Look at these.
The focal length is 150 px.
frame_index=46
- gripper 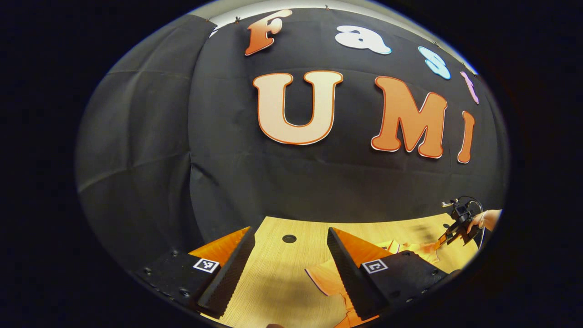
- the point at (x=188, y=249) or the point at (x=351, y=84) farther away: the point at (x=188, y=249)
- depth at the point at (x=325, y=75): 38.8 centimeters
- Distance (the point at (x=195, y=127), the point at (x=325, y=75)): 55.1 centimeters
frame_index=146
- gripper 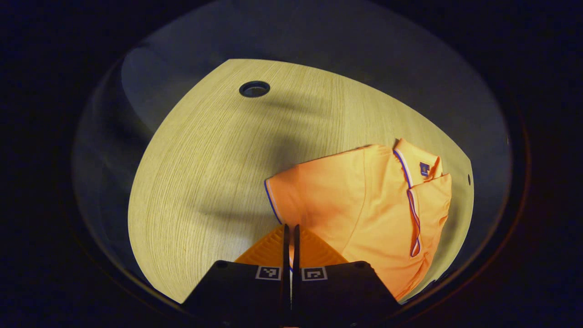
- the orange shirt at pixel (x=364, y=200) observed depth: 17.7 centimeters
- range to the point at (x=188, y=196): 16.1 centimeters
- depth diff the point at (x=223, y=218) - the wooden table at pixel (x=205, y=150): -2.6 centimeters
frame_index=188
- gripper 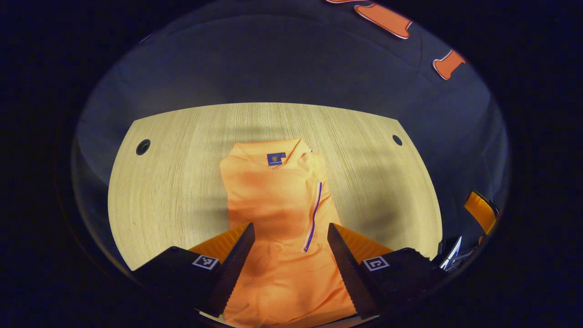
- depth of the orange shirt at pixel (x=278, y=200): 26.0 centimeters
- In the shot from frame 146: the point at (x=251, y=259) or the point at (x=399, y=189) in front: the point at (x=251, y=259)
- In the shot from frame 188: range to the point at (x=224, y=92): 29.1 centimeters
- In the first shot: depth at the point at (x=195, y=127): 48.9 centimeters
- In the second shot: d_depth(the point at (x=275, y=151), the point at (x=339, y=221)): 2.7 centimeters
